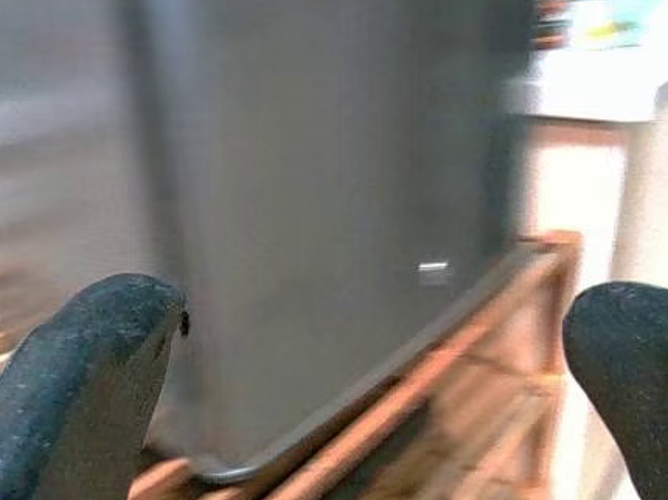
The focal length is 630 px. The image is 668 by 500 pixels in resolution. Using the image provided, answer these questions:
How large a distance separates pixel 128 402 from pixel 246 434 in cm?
26.1

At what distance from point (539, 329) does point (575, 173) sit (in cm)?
18.3

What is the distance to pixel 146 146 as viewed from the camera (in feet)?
0.891

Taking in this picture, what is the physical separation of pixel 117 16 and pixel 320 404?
23.4 cm

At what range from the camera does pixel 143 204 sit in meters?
0.283

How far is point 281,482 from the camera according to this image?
0.354 metres

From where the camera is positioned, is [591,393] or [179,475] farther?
[179,475]

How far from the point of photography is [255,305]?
0.313m

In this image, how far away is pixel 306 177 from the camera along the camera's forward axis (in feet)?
1.043

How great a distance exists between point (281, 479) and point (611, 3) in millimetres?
851

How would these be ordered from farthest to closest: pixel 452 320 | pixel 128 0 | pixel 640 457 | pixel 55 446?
1. pixel 452 320
2. pixel 128 0
3. pixel 640 457
4. pixel 55 446

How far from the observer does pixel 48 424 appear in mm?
61

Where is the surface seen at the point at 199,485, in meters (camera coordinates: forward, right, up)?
(0.346, -0.074, -0.129)

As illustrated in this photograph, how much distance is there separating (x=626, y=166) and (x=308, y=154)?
0.437 m

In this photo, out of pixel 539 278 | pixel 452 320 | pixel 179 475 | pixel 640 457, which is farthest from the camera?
pixel 539 278

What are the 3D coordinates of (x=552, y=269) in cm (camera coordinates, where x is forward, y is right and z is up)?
(63.5, 21.9, -1.9)

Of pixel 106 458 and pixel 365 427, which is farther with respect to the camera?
pixel 365 427

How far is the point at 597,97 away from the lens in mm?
612

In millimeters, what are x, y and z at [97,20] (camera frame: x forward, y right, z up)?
(262, -100, 96)

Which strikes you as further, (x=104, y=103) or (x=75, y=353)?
(x=104, y=103)

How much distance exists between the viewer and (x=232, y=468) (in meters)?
0.329

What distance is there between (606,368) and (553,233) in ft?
2.049

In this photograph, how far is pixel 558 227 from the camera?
0.682m
